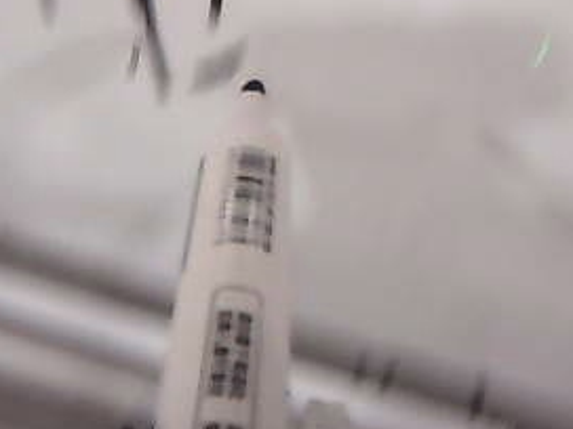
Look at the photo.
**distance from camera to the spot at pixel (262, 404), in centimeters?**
About 10.8 centimeters from the camera.

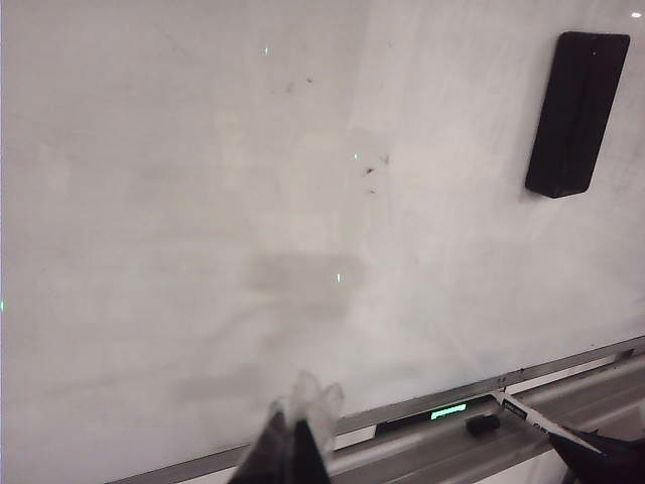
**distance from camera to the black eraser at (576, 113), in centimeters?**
About 34.7 centimeters from the camera.

